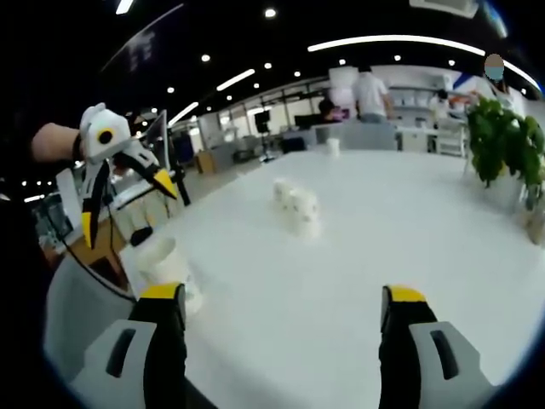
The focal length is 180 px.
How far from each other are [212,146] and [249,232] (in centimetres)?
553.3

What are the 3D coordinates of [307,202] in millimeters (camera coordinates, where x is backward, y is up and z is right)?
(-329, 10, 47)

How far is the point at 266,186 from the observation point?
675mm

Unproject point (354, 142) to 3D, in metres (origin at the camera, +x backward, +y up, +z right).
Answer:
(-1.038, 0.414, 0.464)

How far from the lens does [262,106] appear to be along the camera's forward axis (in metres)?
5.061

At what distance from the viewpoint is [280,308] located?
211mm

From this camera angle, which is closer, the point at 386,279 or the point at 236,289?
the point at 386,279

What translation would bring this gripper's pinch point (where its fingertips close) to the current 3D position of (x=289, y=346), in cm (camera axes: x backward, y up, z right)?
(-3.1, -9.9, -0.3)

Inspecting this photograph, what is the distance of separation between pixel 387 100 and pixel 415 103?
100.26 inches

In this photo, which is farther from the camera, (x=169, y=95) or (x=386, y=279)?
(x=169, y=95)

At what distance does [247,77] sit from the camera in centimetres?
426.4

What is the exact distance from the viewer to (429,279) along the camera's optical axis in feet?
0.584

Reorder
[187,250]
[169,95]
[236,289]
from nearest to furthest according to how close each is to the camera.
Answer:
[236,289]
[187,250]
[169,95]

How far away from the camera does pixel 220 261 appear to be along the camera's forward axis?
32.3 cm

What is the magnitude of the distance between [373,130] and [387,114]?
1.525 m

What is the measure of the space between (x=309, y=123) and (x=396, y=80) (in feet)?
9.088

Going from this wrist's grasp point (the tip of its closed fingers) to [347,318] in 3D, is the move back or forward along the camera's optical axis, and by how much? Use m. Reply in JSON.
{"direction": "forward", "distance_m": 0.048}

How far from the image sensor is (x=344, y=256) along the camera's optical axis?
274mm

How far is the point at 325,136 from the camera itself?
6.753 ft

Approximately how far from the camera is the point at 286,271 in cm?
27.2

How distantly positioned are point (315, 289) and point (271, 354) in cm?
11.0

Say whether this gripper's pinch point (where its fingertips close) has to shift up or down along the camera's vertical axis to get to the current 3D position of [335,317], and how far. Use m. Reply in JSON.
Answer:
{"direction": "down", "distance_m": 0.076}

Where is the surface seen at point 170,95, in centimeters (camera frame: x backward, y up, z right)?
(-355.5, 309.7, -305.6)

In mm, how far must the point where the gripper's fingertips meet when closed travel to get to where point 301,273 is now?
142

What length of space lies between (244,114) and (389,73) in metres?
4.479

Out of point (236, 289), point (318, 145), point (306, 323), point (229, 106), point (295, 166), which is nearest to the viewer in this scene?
point (306, 323)
